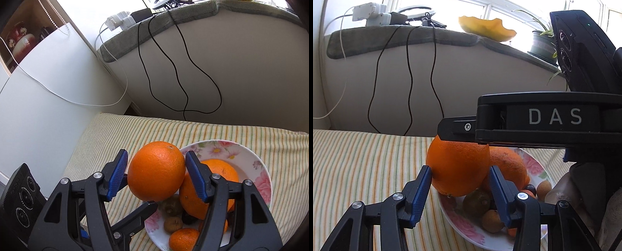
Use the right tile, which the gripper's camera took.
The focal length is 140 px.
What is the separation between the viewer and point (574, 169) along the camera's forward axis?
7.7cm

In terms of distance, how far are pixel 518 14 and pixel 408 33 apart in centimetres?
108.5

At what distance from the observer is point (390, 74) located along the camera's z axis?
30.0cm

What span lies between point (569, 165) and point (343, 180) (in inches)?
17.68

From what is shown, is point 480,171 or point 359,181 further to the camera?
point 359,181

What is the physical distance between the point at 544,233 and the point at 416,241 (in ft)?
0.449

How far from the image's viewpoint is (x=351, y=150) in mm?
176

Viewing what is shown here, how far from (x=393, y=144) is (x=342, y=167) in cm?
9.7

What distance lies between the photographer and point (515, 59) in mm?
372

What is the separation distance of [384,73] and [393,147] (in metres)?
0.201

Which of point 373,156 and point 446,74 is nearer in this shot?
point 373,156

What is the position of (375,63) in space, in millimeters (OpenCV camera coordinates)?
(-220, -155, 276)

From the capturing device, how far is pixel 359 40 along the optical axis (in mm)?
236

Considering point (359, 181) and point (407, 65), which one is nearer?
point (359, 181)

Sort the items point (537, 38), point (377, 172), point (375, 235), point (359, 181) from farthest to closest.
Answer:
point (537, 38), point (377, 172), point (359, 181), point (375, 235)

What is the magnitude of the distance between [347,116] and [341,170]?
0.269 m

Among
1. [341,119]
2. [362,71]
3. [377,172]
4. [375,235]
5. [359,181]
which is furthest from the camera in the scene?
[341,119]

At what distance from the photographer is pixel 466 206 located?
0.140 meters

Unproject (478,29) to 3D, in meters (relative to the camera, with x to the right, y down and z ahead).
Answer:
(0.033, -0.259, 0.329)

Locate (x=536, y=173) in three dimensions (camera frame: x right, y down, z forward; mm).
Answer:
(114, 78, 209)

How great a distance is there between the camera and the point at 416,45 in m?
0.284

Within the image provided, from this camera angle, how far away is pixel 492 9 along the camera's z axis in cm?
84.3

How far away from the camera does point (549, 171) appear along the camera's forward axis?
0.830ft
